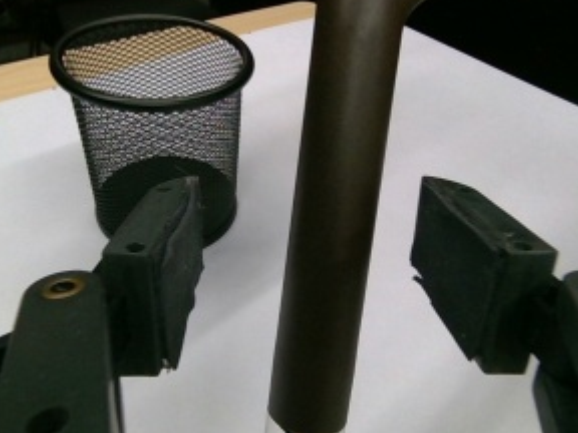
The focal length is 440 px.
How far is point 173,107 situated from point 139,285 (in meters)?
0.113

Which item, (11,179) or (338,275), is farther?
(11,179)

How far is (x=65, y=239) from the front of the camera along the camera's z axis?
239 millimetres

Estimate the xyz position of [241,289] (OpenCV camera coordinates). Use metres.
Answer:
(-0.025, 0.039, 0.231)

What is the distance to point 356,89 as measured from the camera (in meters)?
0.086

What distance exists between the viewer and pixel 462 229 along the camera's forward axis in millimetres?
81

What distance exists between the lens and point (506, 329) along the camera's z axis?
7.5 centimetres

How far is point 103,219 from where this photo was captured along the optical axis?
236mm

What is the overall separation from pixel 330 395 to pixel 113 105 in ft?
0.444

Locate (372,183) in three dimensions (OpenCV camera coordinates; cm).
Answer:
(1.7, -0.7, 9.0)

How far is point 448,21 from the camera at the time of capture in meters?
0.836

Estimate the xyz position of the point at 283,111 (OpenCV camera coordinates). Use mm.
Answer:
(-4, -87, 359)

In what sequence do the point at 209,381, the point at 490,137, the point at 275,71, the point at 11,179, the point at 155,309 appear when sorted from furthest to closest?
the point at 275,71 → the point at 490,137 → the point at 11,179 → the point at 209,381 → the point at 155,309

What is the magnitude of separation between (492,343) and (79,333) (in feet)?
0.218

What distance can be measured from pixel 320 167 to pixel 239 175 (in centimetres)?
21.2

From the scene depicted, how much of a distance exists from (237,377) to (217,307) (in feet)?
0.125

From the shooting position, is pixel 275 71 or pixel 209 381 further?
pixel 275 71

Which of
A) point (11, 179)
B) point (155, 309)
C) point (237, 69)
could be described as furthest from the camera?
point (11, 179)

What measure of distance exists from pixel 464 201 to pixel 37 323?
7.9 centimetres

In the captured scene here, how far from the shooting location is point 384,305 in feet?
0.772

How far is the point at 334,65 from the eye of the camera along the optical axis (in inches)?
3.38

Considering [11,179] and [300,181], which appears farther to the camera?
[11,179]

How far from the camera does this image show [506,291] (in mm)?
72
